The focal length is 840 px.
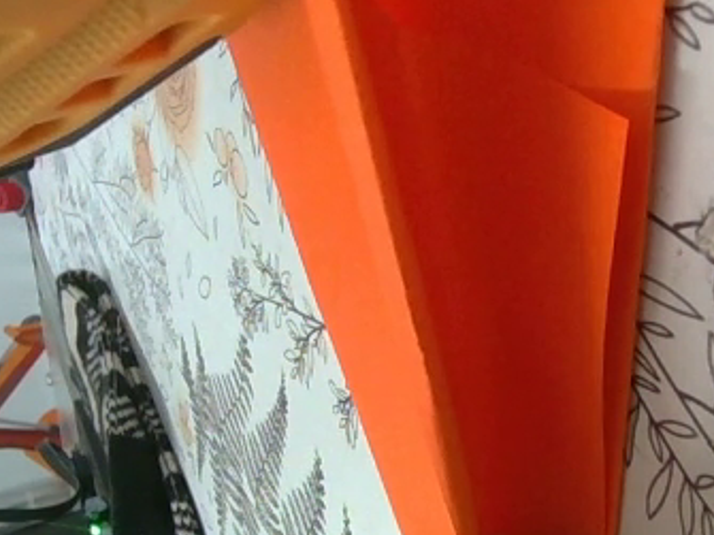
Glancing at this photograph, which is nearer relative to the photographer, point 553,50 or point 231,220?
point 553,50

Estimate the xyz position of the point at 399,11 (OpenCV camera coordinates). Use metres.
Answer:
(0.004, -0.022, 0.073)

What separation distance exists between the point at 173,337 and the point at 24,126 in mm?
166

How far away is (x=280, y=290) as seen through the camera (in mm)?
160

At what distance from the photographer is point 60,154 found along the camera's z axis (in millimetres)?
409

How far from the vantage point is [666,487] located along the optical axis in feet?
0.237

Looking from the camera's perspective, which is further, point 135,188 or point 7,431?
point 7,431

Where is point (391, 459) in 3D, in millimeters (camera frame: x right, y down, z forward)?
(5, 28, 122)

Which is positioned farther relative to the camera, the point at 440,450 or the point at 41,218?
the point at 41,218

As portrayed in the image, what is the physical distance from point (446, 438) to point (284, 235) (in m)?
0.082

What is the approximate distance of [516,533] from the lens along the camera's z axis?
0.088 m

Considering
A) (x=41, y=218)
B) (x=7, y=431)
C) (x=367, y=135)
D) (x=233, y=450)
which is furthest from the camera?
(x=7, y=431)

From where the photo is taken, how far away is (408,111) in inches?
2.98

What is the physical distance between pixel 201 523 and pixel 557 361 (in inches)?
8.82

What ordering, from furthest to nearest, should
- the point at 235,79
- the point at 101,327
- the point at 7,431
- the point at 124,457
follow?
the point at 7,431
the point at 101,327
the point at 124,457
the point at 235,79

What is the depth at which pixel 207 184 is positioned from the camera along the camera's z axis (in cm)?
19.1

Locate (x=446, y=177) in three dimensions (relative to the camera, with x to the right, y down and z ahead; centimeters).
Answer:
(0.8, -0.8, 7.8)

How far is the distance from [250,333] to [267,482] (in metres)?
0.037

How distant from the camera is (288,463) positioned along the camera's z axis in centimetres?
17.7

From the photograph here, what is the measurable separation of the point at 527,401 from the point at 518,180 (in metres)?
0.022

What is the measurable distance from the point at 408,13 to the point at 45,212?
1.590 feet

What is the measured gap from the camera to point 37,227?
0.603m

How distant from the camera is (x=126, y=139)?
263 mm
